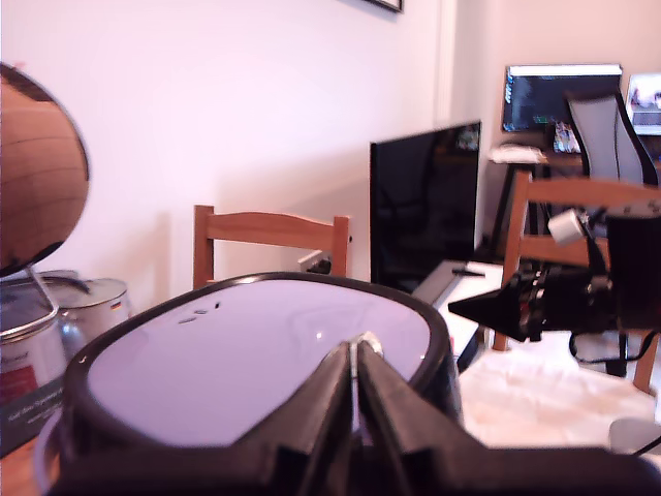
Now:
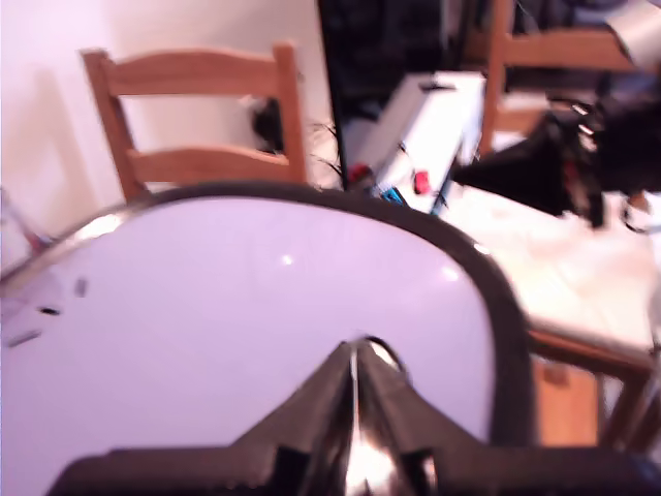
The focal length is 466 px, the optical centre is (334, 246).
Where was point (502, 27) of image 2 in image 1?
[517, 228]
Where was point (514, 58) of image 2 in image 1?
[526, 252]
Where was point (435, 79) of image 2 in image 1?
[467, 266]
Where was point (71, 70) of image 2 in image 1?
[183, 216]
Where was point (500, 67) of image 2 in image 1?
[513, 257]
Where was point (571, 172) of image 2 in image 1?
[524, 308]
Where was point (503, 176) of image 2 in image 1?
[483, 311]
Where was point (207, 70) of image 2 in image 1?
[282, 227]
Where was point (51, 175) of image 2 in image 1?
[146, 288]
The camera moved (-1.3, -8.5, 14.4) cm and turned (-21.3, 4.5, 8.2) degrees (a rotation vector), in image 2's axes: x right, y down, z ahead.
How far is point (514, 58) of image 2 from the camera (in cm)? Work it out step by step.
Match in image 1: (526, 252)
Lens distortion: small
Corrected for the turn = (526, 252) rotated by (21.3, -4.5, -8.2) degrees = (483, 47)
Parallax in x = 483 - 514 = -31 px
Pixels from centre = 483 - 334 = 149 px
Depth = (focal length × move right - pixels from centre × move ahead) / parallax = (466 × (-1.3) - 149 × 14.4) / (-31) = (-605.8 - 2145.6) / (-31) = -2751.4 / (-31) = 88.8 cm
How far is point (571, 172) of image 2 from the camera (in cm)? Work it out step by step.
Match in image 1: (524, 308)
Lens distortion: small
Corrected for the turn = (524, 308) rotated by (21.3, -4.5, -8.2) degrees = (482, 108)
Parallax in x = 482 - 571 = -89 px
Pixels from centre = 482 - 334 = 148 px
Depth = (focal length × move right - pixels from centre × move ahead) / parallax = (466 × (-1.3) - 148 × 14.4) / (-89) = (-605.8 - 2131.2) / (-89) = -2737 / (-89) = 30.8 cm
